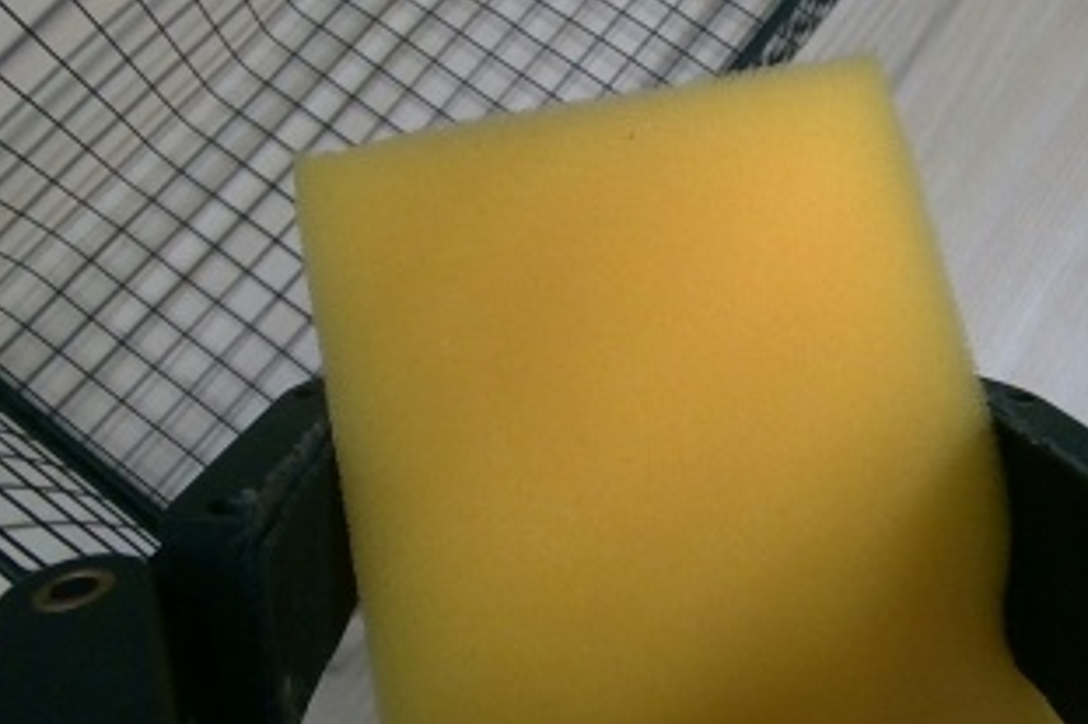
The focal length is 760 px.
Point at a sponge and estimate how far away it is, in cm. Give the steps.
Location: (666, 452)
Edge pixels: (351, 526), (985, 416)
Span in pixels = sqrt((985 - 351)**2 + (526 - 416)**2) = 643 px
Physical span ~ 6.8 cm
Distance from the camera = focal length * physical span / span in pixels = 760 * 6.8 / 643 = 8.0 cm
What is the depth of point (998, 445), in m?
0.08
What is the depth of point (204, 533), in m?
0.06
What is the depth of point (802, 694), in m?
0.07
